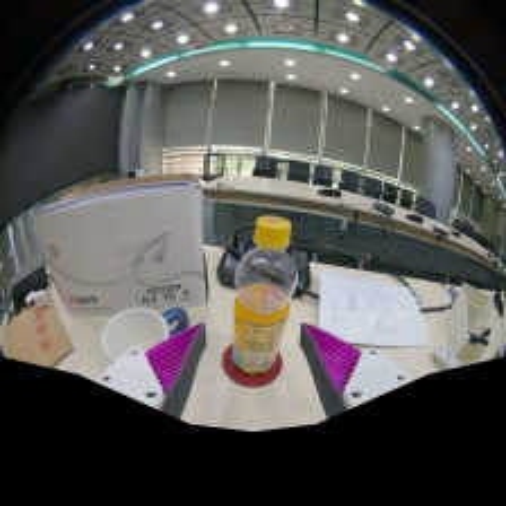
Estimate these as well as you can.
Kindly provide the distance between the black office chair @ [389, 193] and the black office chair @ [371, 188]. 97.9 cm.
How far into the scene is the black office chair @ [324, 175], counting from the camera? 435.2 cm.
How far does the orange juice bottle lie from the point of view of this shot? 16.1 cm.
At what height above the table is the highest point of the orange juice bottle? 21.3 cm.
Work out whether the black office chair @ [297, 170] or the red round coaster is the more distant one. The black office chair.
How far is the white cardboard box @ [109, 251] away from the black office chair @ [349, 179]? 490.7 cm.
